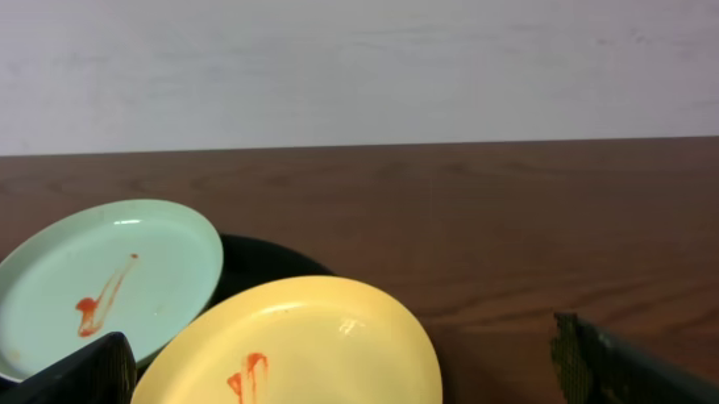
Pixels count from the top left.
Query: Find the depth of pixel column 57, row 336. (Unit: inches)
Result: 11.5
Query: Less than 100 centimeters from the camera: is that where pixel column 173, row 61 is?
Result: yes
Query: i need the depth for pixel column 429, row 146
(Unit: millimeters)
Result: 599
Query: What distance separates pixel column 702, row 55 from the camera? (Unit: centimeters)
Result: 56.2
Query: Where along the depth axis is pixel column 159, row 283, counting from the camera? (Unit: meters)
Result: 0.335
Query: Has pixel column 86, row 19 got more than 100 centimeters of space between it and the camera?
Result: no
